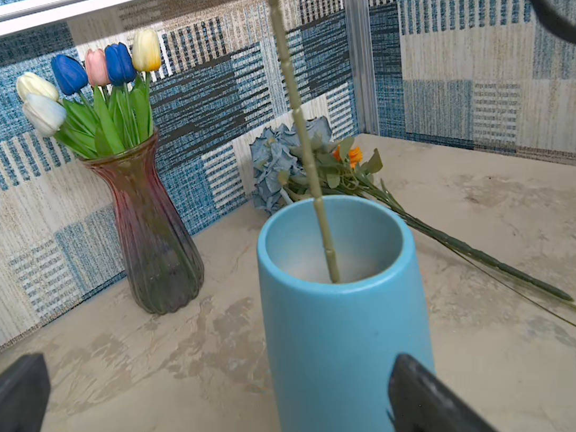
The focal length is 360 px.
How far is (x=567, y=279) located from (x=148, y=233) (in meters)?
0.45

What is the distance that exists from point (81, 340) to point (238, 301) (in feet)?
0.69

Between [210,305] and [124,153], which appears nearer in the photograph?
[124,153]

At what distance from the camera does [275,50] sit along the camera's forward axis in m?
0.67

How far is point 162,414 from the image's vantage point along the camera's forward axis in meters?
0.35

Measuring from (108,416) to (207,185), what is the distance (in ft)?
1.24

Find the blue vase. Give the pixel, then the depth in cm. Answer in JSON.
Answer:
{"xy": [331, 330], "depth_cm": 15.7}

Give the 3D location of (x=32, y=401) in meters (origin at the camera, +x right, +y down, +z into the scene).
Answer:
(-0.064, 0.043, 0.083)

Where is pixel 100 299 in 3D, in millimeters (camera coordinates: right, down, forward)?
(-277, 116, 496)

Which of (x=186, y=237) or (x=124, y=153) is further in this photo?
(x=186, y=237)

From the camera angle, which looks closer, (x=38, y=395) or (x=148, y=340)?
(x=38, y=395)

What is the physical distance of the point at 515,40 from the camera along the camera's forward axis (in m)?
0.62

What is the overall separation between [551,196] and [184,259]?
1.608ft

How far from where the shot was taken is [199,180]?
2.052 feet

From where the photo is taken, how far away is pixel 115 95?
376 millimetres

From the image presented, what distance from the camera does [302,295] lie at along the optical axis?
0.511 feet

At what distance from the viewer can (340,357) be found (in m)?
0.16

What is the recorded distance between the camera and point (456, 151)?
69.3cm
